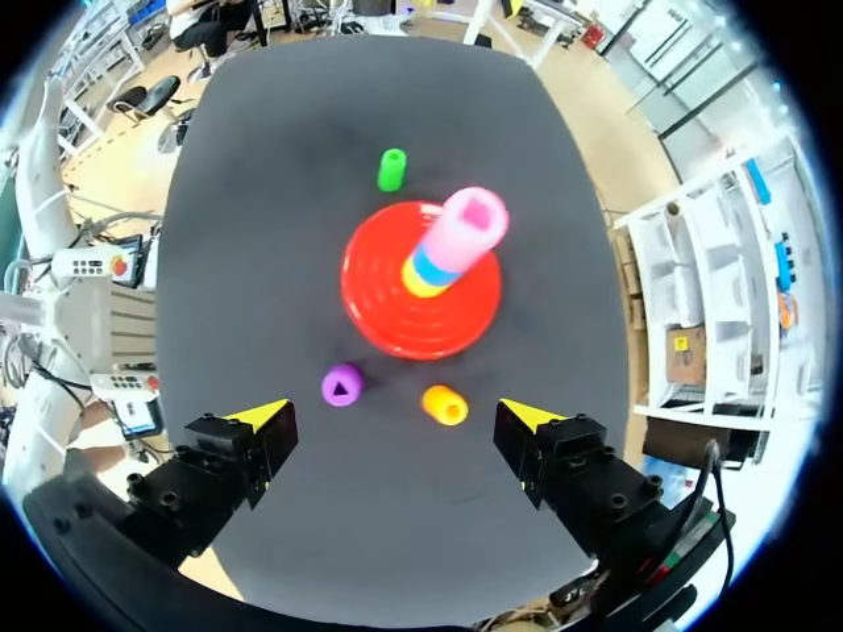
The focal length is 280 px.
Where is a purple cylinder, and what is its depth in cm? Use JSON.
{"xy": [344, 381], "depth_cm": 22.8}
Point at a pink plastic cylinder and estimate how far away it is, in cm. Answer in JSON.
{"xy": [457, 249], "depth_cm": 15.6}
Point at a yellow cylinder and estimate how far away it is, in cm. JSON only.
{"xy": [443, 404], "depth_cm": 23.8}
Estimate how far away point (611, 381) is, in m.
0.323
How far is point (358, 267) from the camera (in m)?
0.273
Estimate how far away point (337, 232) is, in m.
0.299
